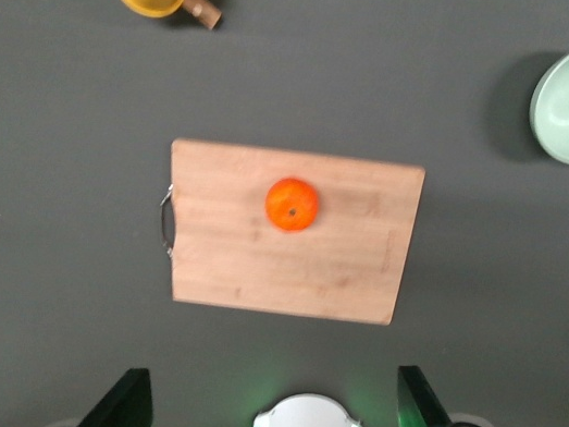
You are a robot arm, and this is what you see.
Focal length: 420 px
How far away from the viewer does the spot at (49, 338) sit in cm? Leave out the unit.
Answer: 68.4
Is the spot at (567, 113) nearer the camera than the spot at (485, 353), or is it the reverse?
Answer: spot at (567, 113)
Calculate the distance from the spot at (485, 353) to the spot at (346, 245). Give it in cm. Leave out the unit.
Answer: 29.5
